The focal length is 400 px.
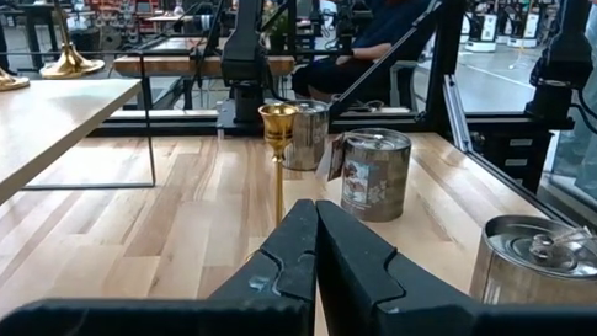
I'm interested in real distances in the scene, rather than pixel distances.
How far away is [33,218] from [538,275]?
1.694 feet

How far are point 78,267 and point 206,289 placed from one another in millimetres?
137

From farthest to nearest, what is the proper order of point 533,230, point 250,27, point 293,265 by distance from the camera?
point 250,27 > point 533,230 > point 293,265

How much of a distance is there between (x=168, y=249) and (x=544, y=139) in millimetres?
734

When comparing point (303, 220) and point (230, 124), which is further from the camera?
point (230, 124)

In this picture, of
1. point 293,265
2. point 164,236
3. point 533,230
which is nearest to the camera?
point 293,265

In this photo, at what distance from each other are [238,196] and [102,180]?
0.204 m

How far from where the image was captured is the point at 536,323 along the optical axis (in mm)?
36

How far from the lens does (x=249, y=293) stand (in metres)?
0.061

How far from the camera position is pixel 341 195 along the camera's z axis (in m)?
0.511

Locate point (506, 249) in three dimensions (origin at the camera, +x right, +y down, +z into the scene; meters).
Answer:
(0.136, 0.053, 0.268)

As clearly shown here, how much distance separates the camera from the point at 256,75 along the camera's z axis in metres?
0.695

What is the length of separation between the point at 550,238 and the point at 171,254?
0.335 metres

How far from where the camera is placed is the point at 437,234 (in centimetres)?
46.6

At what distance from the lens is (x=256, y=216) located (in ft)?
1.596

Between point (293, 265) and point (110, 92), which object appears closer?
point (293, 265)

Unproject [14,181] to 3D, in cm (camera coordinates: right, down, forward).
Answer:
(-19.4, 0.9, 26.1)

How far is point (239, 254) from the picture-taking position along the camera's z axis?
41.7cm

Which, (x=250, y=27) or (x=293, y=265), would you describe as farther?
(x=250, y=27)

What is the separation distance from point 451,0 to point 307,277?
0.759 m

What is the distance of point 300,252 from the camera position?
0.246ft

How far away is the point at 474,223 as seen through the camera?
48.8 cm

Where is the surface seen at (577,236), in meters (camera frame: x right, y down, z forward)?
(0.182, 0.045, 0.267)
